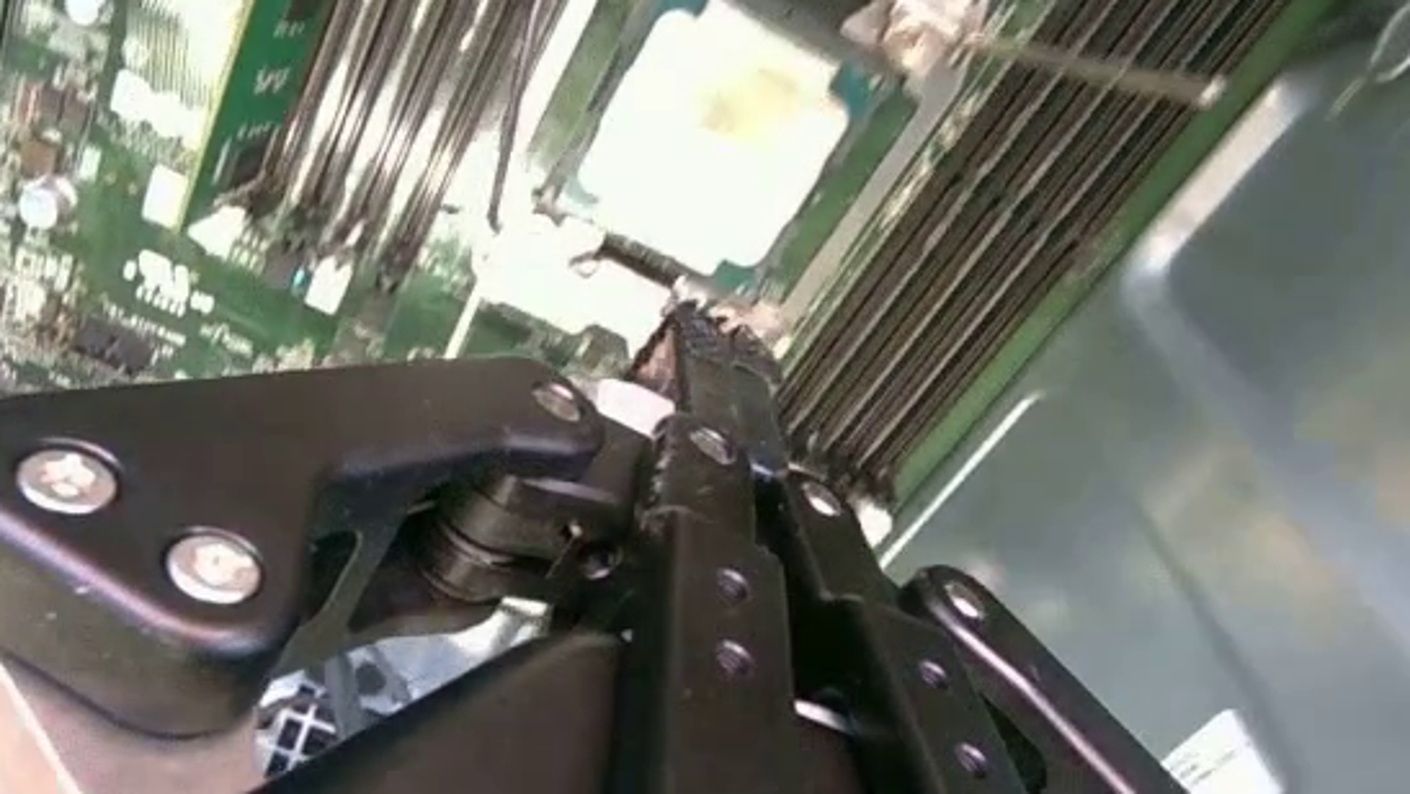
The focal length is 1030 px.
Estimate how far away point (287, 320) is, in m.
0.236
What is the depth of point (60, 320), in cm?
23.8
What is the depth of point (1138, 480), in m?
0.192
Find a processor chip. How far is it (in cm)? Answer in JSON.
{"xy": [723, 125], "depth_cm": 20.0}
